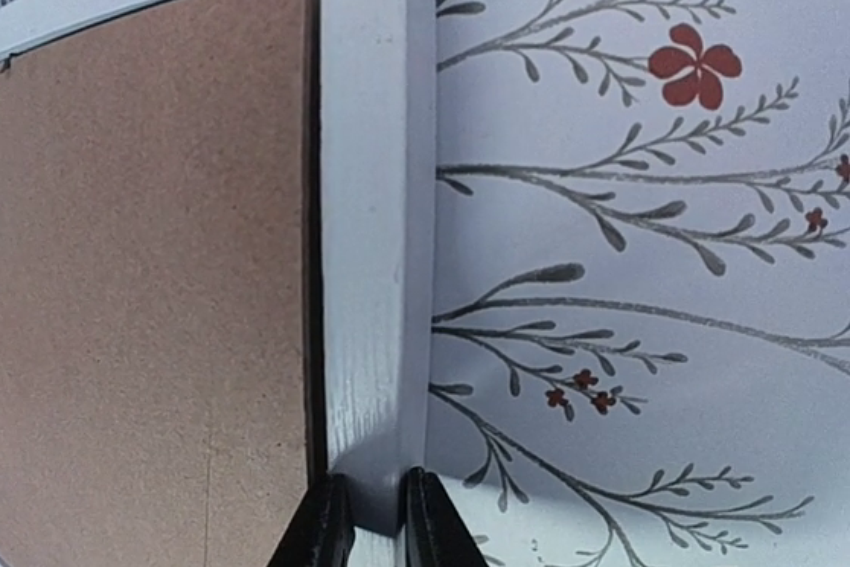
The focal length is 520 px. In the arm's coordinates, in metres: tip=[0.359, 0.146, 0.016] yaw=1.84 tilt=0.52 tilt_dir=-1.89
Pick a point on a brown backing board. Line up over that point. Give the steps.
Brown backing board: pixel (95, 208)
Where the gripper would land: (396, 464)
Gap right in the image ≈ -0.083 m
Gap up in the image ≈ 0.053 m
Image right, in the arm's axes = (cos(yaw), sin(yaw)) = (cos(1.84), sin(1.84)) = (-0.266, 0.964)
Image up, in the arm's axes = (-sin(yaw), cos(yaw)) = (-0.964, -0.266)
Move = gap right × image right + gap up × image up = -0.083 × (-0.266, 0.964) + 0.053 × (-0.964, -0.266) = (-0.029, -0.094) m
New position = tip + move = (0.359, 0.146) + (-0.029, -0.094) = (0.330, 0.052) m
Distance to move = √((-0.029)² + (-0.094)²) = 0.098 m
Already lined up (within 0.02 m)? 0.098 ≥ 0.02, so no
